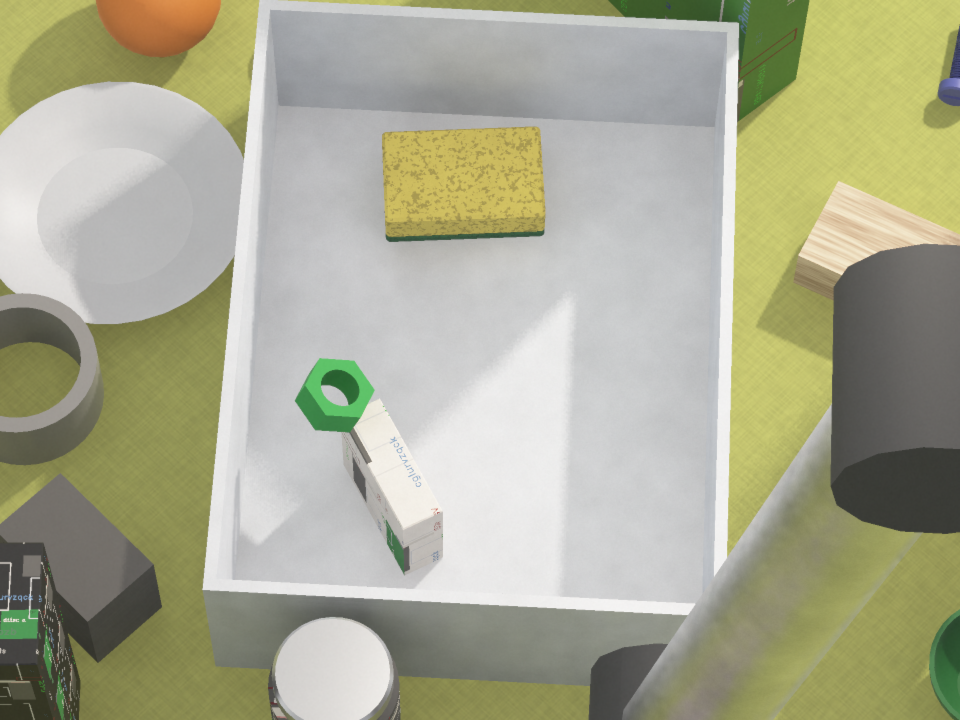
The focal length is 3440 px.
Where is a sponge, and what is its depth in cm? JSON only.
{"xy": [463, 184], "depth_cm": 219.2}
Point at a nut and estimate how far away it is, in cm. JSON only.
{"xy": [341, 380], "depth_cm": 207.2}
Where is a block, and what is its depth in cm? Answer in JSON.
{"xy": [87, 566], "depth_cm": 203.6}
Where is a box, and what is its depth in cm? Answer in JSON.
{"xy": [393, 489], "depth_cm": 205.1}
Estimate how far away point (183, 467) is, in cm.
213.8
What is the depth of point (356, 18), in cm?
215.0
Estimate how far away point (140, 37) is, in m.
2.222
